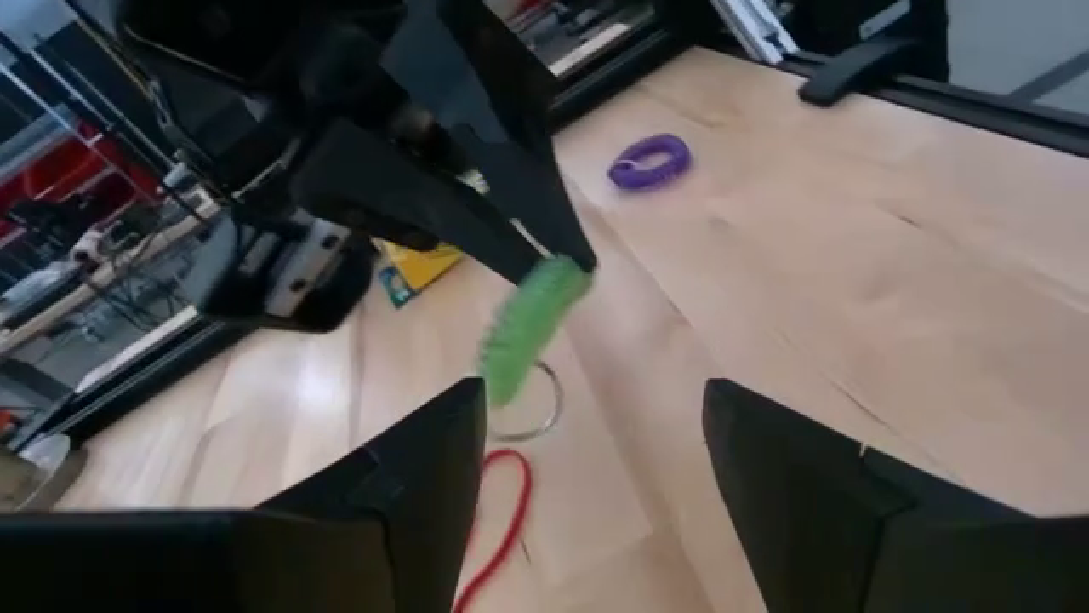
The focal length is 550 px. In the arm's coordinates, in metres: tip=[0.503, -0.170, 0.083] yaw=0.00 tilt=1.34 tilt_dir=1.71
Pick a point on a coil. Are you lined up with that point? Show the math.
Coil: pixel (531, 324)
Going straight down, the gripper lands at: (743, 602)
Gap right in the image ≈ -0.009 m
Gap up in the image ≈ 0.020 m
Image right, in the arm's axes = (cos(yaw), sin(yaw)) = (cos(0.00), sin(0.00)) = (1.000, 0.000)
Image up, in the arm's axes = (-sin(yaw), cos(yaw)) = (0.000, 1.000)
Move = gap right × image right + gap up × image up = -0.009 × (1.000, 0.000) + 0.020 × (0.000, 1.000) = (-0.009, 0.020) m
Target = tip + move = (0.503, -0.170) + (-0.009, 0.020) = (0.494, -0.150) m
Length of the move = √((-0.009)² + 0.020²) = 0.022 m
Lined up (within 0.02 m)? 0.022 ≥ 0.02, so no
